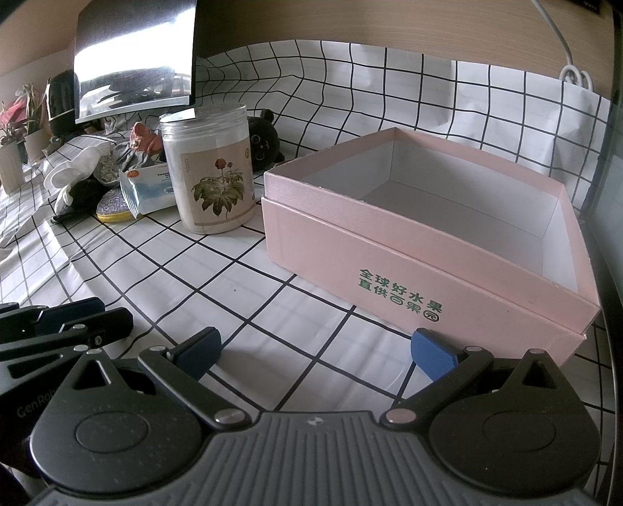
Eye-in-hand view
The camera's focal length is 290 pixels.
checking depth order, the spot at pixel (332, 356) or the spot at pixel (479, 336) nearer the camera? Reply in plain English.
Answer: The spot at pixel (332, 356) and the spot at pixel (479, 336) differ in depth, and the closer of them is the spot at pixel (479, 336).
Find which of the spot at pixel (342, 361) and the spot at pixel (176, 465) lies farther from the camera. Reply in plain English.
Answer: Between the spot at pixel (342, 361) and the spot at pixel (176, 465), the one lying at greater depth is the spot at pixel (342, 361).
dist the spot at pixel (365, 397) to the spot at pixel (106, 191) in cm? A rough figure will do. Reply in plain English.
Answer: The actual distance between the spot at pixel (365, 397) and the spot at pixel (106, 191) is close to 38 cm.
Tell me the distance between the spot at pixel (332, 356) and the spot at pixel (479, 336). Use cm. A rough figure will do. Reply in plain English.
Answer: As the crow flies, the spot at pixel (332, 356) to the spot at pixel (479, 336) is 8 cm.
